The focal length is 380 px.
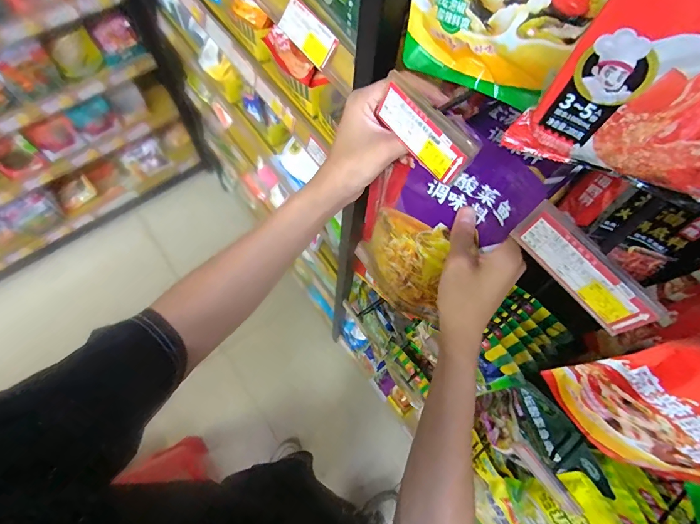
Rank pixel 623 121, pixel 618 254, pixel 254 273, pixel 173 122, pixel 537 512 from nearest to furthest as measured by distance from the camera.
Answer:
pixel 623 121 → pixel 254 273 → pixel 618 254 → pixel 537 512 → pixel 173 122

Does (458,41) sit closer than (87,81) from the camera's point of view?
Yes

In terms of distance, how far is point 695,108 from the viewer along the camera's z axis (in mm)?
209

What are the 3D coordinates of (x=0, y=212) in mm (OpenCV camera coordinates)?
(-1220, -172, 1314)

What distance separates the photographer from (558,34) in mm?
244

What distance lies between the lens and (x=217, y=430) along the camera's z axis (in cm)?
148.9

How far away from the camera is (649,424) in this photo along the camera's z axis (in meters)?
0.389

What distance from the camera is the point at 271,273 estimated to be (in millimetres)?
401

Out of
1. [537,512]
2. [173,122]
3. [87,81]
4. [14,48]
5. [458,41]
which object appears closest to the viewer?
[458,41]

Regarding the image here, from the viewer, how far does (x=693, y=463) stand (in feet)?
1.269

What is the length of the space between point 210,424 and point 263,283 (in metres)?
1.341

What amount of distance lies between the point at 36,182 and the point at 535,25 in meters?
1.610

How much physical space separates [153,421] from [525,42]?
1668 mm

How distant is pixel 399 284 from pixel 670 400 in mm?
287

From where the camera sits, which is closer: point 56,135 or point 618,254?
point 618,254

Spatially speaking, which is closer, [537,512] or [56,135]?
[537,512]

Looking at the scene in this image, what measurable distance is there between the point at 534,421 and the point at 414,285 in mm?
370

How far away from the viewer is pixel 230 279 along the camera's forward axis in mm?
382

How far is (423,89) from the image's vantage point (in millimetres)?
319

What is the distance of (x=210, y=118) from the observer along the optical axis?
1246mm

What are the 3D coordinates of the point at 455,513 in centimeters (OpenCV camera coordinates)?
(9.6, 22.9, 34.3)

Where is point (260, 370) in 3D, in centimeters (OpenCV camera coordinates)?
(-37.6, 45.7, 158.2)

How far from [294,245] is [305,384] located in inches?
50.37
